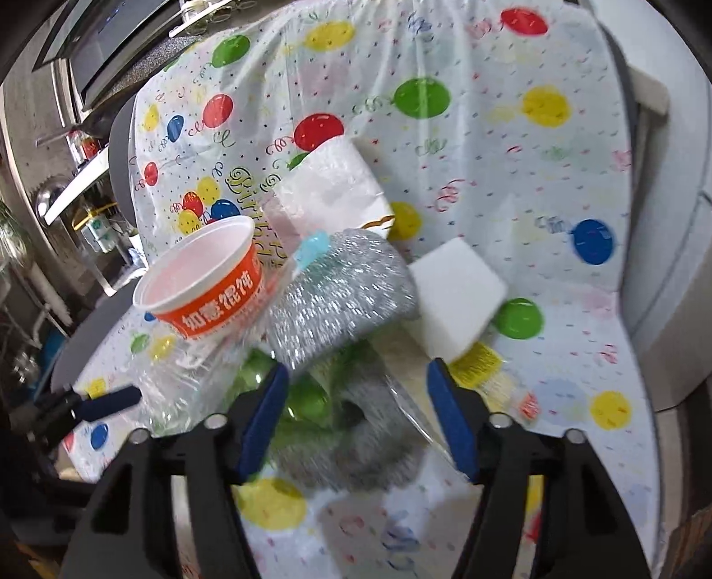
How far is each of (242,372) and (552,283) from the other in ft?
0.908

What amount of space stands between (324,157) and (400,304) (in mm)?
165

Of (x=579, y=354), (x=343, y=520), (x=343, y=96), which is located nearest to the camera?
(x=343, y=520)

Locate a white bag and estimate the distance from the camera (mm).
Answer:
[329, 184], 245 mm

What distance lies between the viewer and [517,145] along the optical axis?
0.640 ft

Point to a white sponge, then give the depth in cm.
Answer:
(456, 297), 19.3 cm

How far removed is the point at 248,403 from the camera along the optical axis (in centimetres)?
8.5

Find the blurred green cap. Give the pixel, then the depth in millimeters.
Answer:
(307, 396), 162 millimeters

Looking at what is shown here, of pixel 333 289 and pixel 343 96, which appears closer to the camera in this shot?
pixel 333 289

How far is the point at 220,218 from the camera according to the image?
313 millimetres

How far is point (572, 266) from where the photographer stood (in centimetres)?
21.2

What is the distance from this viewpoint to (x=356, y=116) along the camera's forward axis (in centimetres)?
22.8

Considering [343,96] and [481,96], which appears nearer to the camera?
[481,96]

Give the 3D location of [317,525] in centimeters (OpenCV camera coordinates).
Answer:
(-2.5, 15.1, 13.0)

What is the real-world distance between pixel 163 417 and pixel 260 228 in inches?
9.16

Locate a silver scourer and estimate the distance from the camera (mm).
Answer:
(339, 289), 154 mm

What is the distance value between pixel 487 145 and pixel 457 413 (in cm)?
22.8

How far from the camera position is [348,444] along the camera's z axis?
0.142 meters

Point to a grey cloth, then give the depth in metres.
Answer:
(366,441), 0.137 metres

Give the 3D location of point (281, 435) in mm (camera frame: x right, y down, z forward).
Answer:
(-54, 104, 174)

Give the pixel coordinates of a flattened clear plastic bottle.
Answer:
[177, 379]

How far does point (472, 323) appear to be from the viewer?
183 millimetres

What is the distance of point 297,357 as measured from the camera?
0.133 m
